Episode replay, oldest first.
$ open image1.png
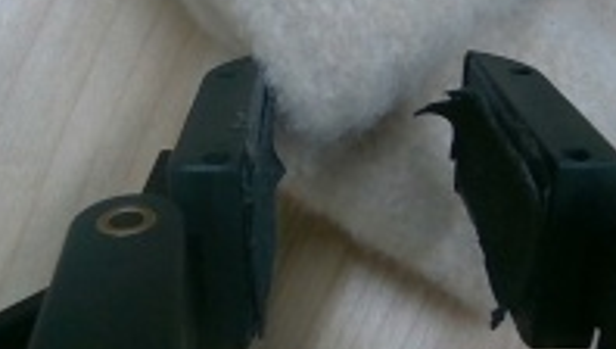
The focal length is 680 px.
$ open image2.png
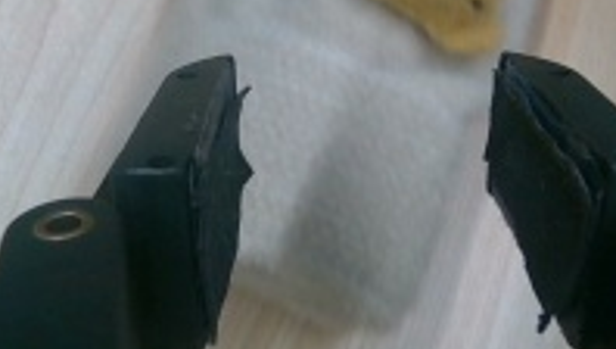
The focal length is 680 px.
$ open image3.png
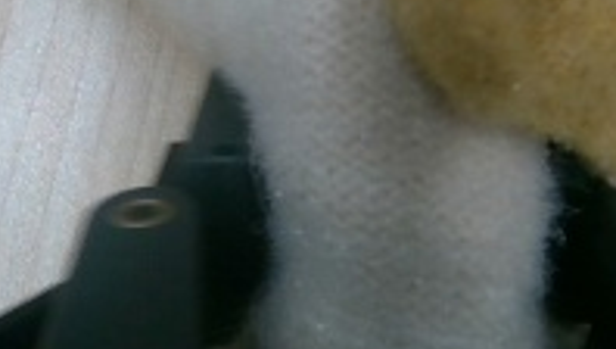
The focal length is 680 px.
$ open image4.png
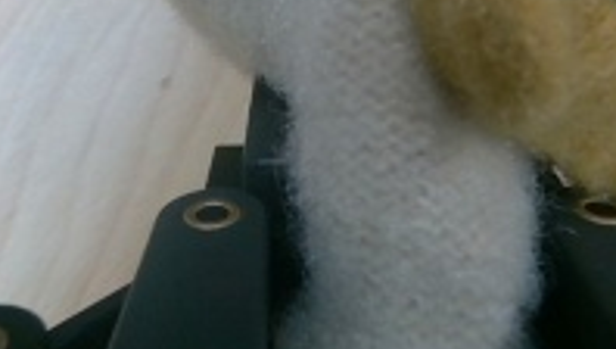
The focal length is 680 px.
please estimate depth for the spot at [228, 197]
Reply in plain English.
About 0.081 meters from the camera.
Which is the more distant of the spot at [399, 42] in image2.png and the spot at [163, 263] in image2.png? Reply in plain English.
The more distant is the spot at [399, 42] in image2.png.
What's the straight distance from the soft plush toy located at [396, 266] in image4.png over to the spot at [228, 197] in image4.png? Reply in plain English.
It's about 0.022 meters.
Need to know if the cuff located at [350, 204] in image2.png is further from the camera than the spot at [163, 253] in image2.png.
yes
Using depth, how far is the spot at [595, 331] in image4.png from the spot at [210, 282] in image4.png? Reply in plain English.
That's roughly 0.037 meters.
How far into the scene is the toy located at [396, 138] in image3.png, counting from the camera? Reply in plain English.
Close to 0.072 meters.
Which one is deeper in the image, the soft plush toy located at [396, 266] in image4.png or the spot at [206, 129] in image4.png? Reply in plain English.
The more distant is the spot at [206, 129] in image4.png.
